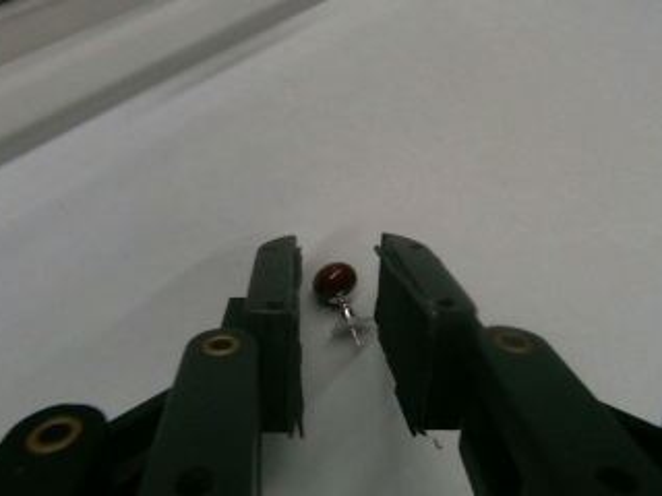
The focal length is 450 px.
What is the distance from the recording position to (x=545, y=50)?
0.181 m

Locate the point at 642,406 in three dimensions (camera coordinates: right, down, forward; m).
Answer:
(0.079, 0.040, 0.121)

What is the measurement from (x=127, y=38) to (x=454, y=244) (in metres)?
0.129

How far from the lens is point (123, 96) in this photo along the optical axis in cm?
13.8

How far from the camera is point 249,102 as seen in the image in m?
0.145

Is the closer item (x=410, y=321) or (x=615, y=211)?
(x=410, y=321)

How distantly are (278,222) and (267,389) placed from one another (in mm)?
62

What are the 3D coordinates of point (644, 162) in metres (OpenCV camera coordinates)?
(0.106, -0.029, 0.162)

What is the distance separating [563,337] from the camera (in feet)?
0.413

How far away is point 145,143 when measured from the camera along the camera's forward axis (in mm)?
131

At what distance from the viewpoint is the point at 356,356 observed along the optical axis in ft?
0.372

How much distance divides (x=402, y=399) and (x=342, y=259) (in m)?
0.046

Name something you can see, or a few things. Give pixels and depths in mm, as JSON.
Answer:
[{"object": "earring", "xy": [336, 284], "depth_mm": 114}, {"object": "white sheet", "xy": [578, 156], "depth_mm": 158}]

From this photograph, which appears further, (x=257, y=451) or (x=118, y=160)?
(x=118, y=160)

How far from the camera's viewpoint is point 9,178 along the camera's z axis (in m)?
0.118

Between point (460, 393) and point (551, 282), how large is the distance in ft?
0.236

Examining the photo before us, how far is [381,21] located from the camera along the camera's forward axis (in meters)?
0.174
